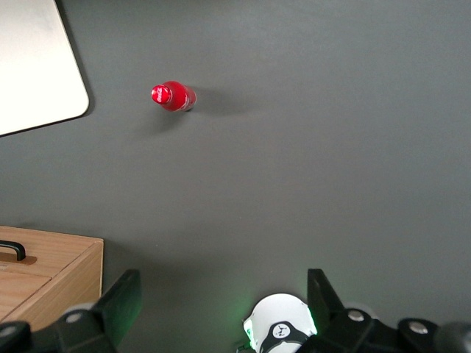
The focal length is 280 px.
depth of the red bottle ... 45 cm
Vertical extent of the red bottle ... 17 cm
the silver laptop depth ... 60 cm
